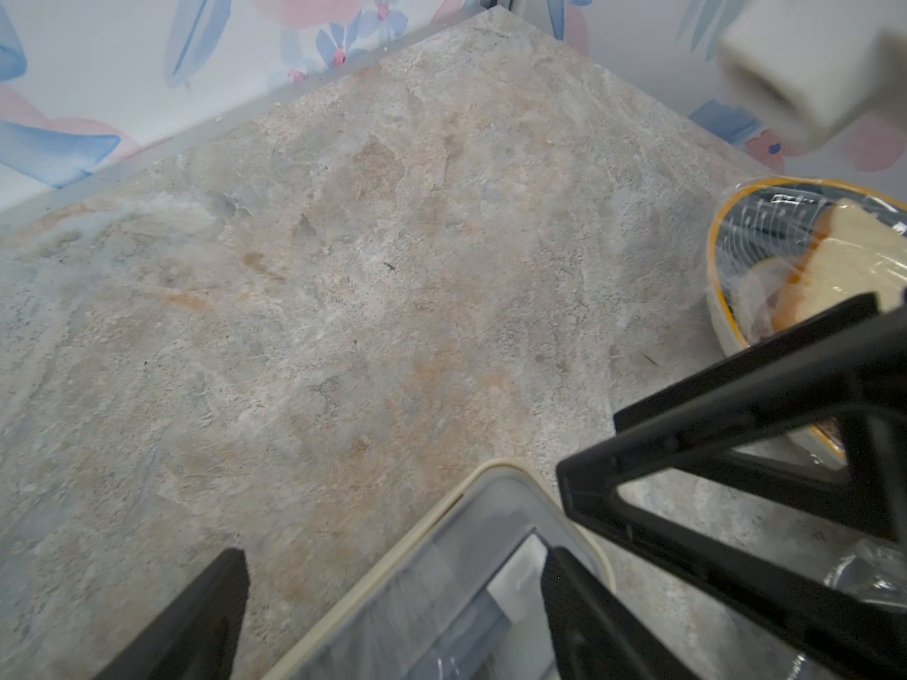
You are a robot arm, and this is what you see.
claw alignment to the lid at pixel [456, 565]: 17 mm right, 15 mm down.
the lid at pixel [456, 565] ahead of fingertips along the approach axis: 10 mm.
